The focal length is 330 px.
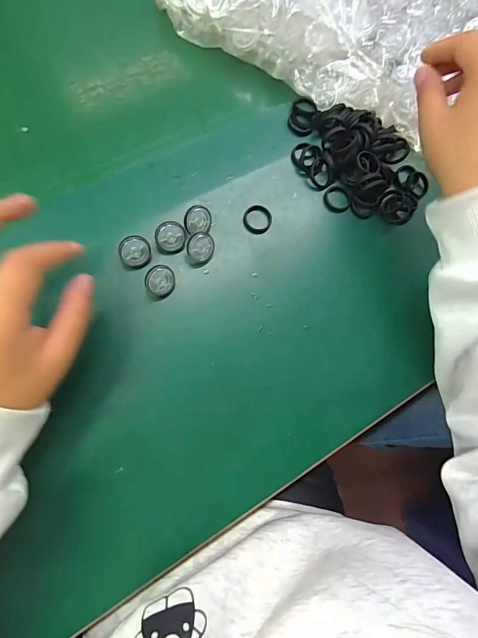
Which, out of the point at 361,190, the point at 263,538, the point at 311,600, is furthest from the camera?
the point at 361,190

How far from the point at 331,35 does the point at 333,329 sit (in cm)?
25.0

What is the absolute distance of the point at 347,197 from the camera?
31.9 cm

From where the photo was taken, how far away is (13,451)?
0.669 feet

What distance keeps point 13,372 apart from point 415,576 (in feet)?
0.903

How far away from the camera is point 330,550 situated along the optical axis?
10.57 inches

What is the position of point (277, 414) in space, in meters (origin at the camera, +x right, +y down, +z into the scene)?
(0.032, 0.081, 0.282)

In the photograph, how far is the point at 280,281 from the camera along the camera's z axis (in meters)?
0.299

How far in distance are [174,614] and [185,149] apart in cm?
34.9

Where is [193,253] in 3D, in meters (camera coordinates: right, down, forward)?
(-0.038, -0.054, 0.276)

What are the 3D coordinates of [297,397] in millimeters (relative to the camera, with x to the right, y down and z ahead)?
(50, 67, 284)

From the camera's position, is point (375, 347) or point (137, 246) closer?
point (137, 246)

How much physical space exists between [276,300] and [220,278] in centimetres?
5.3

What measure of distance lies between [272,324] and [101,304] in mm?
142

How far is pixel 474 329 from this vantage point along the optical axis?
9.72 inches

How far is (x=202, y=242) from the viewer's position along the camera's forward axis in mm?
278

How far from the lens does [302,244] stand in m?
0.308

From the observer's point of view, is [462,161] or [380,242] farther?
[380,242]

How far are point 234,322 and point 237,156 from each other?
0.508 feet

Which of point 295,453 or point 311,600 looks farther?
point 295,453

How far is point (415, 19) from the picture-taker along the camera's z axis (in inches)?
12.88

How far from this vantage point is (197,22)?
0.316 meters

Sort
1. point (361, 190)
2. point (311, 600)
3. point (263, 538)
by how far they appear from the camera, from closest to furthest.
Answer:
point (311, 600), point (263, 538), point (361, 190)
